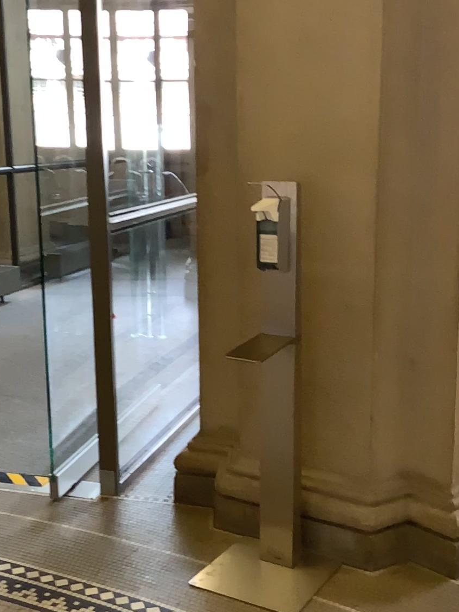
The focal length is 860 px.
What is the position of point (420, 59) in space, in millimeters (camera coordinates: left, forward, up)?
(-629, 2840, 809)

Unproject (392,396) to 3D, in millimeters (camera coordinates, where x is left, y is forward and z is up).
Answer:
(-577, 3071, -321)

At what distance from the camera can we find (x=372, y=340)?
300 cm

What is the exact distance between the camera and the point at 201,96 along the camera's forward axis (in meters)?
3.38

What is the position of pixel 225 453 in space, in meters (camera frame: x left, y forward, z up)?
(0.01, 3.44, -0.59)

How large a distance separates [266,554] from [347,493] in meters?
0.36

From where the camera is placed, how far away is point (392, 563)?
119 inches

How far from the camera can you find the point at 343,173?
289 centimetres

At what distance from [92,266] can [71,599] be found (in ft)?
4.10

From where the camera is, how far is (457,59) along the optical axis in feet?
9.05

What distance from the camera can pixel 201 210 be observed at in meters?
3.52

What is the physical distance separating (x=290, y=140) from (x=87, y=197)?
90 cm

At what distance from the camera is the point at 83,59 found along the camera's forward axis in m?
3.33

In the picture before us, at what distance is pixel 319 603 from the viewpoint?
2785mm

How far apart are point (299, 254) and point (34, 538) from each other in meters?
1.46

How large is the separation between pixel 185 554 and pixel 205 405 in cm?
69

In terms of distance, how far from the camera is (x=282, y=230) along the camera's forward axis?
277cm
